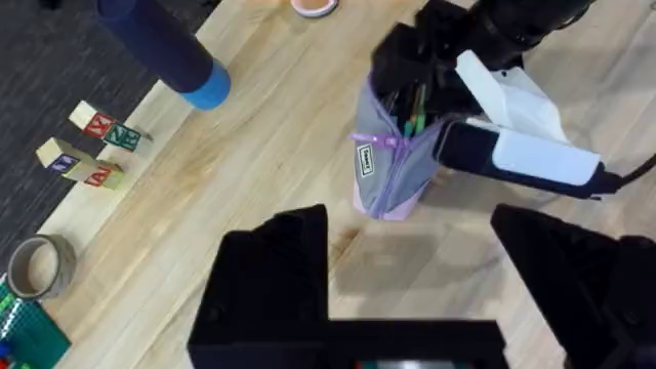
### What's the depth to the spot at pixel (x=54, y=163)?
464 mm

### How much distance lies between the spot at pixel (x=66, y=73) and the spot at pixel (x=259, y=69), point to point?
1649 mm

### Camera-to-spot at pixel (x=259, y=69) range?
569 mm

